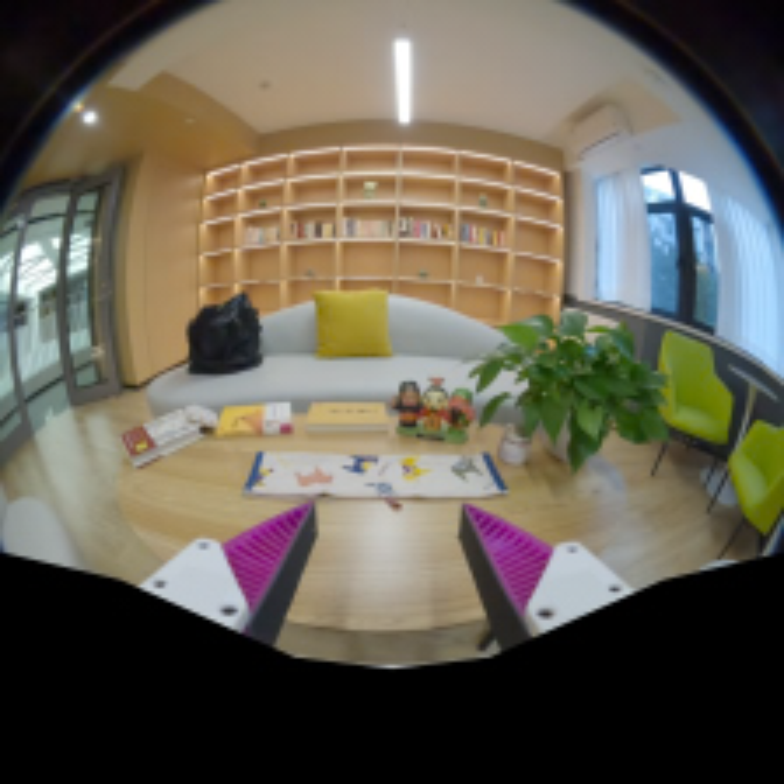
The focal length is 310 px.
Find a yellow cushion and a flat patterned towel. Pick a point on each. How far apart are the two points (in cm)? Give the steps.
Yellow cushion: at (351, 323), depth ≈ 156.9 cm
Flat patterned towel: at (369, 474), depth ≈ 57.8 cm
Gap in the image plane ≈ 54.0 cm
Depth gap = 156.9 − 57.8 = 99.1 cm
Total distance = √(gap in the image plane² + depth gap²) = √(54.0² + 99.1²) = 112.9 cm
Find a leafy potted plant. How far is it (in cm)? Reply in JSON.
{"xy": [572, 379], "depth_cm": 49.2}
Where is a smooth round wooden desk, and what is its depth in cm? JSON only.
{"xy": [369, 554], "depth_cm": 39.6}
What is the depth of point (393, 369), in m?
1.430
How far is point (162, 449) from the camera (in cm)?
55.0
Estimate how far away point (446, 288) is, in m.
2.989
